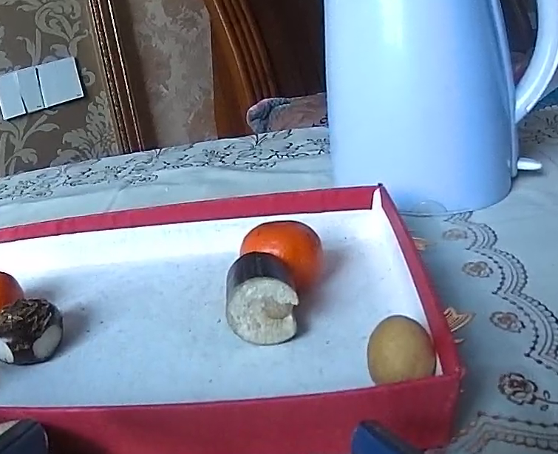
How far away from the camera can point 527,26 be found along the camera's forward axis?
230.9 centimetres

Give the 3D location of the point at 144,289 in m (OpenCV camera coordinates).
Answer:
(-0.079, 0.036, 0.317)

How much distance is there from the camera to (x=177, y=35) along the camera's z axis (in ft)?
4.07

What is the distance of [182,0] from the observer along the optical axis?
123.3cm

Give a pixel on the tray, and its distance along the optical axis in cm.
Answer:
(142,424), 17.4 cm

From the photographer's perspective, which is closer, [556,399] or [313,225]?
[556,399]

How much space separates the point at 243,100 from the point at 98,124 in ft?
1.10

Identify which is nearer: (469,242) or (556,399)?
(556,399)

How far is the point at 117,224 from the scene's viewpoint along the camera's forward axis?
1.160 ft

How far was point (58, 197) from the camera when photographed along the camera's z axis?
1.770 ft

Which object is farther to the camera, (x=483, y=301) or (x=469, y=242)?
(x=469, y=242)

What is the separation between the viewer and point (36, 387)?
239 millimetres

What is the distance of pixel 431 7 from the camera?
0.35m

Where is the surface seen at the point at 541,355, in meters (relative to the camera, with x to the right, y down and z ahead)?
(0.120, 0.053, 0.223)

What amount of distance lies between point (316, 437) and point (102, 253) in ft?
0.75

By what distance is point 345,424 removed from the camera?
17.5 cm

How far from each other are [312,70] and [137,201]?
982 mm

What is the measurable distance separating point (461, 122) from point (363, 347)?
20.8 cm
